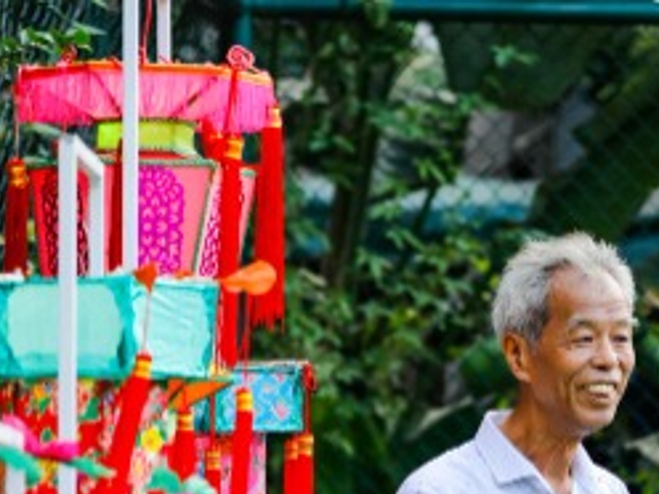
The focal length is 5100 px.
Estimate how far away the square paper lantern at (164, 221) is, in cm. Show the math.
Endpoints: (30, 209), (253, 211)
Physical size ~ 30.1 cm
Apparent size = sqrt((253 - 30)**2 + (211 - 209)**2) = 223 px
Distance = focal length * physical size / apparent size = 5100 * 30.1 / 223 = 688.4 cm
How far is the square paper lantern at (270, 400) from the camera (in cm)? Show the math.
Endpoints: (194, 409), (309, 409)
Physical size ~ 17.3 cm
Apparent size = 309 - 194 = 115 px
Distance = focal length * physical size / apparent size = 5100 * 17.3 / 115 = 767.2 cm
